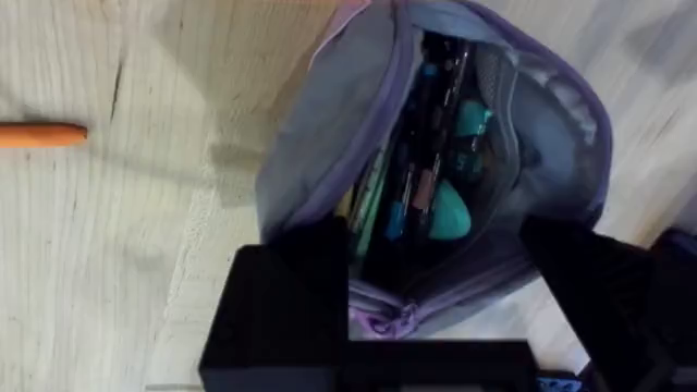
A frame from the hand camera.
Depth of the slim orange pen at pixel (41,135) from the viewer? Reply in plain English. Roughly 18.8 cm.
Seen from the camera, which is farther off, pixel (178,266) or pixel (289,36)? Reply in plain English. The more distant is pixel (178,266).
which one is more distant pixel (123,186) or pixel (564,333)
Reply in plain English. I think pixel (564,333).
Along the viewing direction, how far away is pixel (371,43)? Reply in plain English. Depth: 17.2 cm.
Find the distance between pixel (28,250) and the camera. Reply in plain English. Maybe 22.0 cm.
